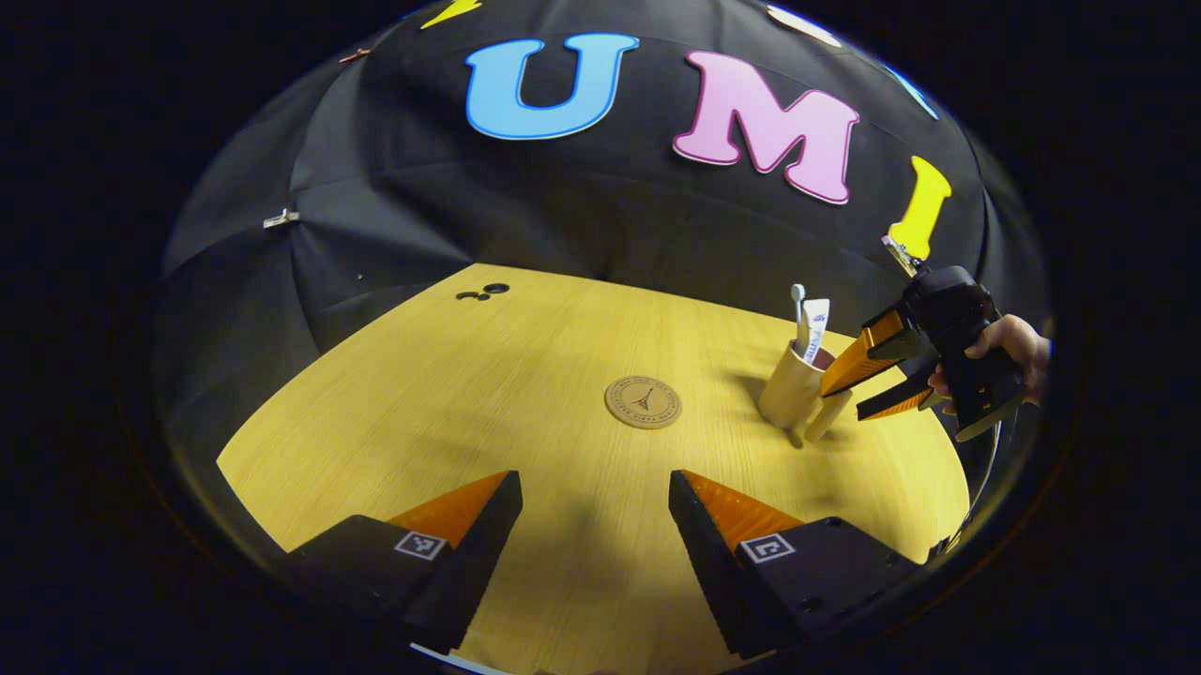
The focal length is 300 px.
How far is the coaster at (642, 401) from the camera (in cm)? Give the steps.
True size ≈ 8.8 cm
Opposite edges: (606, 390), (679, 414)
Size in pixels = sqrt((679 - 606)^2 + (414 - 390)^2) = 77 px
Depth = focal length * true size / size in pixels = 300 * 8.8 / 77 = 34.3 cm
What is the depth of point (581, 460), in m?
0.248
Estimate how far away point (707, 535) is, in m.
0.084
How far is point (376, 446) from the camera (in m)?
0.209
